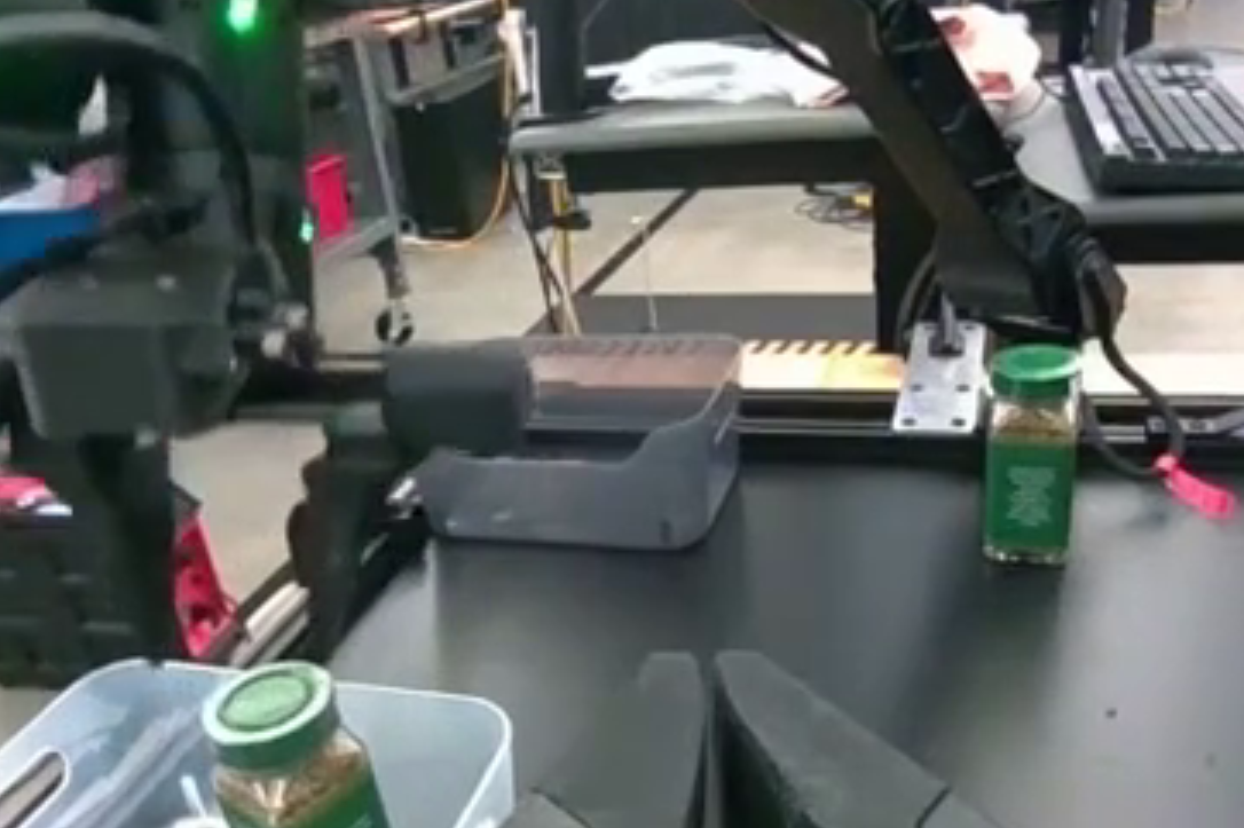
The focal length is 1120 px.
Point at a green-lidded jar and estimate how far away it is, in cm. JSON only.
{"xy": [293, 778], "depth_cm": 37.2}
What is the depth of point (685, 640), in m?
0.565
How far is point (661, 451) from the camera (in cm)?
61.1
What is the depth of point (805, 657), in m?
0.538
